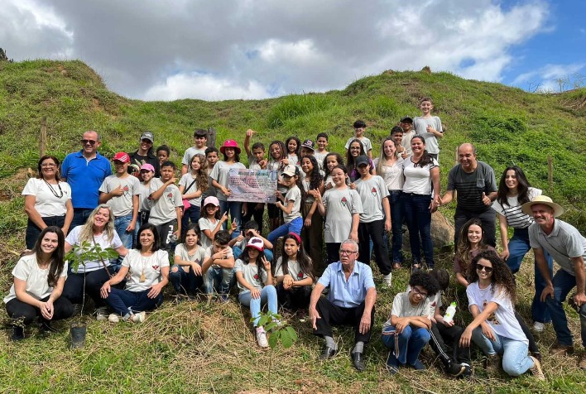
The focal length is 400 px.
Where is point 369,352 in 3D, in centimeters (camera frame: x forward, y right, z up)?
(441, 84, -170)

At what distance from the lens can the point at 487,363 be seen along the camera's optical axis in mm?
4098

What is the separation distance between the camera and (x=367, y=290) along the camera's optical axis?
4418mm

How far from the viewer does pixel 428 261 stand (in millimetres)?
5559

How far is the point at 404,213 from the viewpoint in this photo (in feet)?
18.5

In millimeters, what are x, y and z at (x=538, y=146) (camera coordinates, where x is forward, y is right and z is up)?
(13883, 8478, 1730)

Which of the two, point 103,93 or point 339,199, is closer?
point 339,199

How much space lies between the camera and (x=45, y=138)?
29.8 feet

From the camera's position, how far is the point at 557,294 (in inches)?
173

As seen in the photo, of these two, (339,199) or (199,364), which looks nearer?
(199,364)

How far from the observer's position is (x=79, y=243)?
4.77 metres

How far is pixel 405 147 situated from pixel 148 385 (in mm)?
5140

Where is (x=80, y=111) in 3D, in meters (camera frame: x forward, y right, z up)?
(11.69, -6.17, 2.49)

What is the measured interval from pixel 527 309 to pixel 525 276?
97 centimetres

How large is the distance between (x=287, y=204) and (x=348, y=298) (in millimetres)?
1601

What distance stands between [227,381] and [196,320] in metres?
0.97

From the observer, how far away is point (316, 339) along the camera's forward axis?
180 inches

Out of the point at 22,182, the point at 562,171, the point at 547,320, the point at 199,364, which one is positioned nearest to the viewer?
the point at 199,364

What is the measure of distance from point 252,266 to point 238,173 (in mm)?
1593

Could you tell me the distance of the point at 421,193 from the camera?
17.6ft

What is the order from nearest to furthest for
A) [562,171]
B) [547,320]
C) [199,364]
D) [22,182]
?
[199,364] < [547,320] < [22,182] < [562,171]

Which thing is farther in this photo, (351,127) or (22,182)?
(351,127)

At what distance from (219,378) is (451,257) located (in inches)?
158
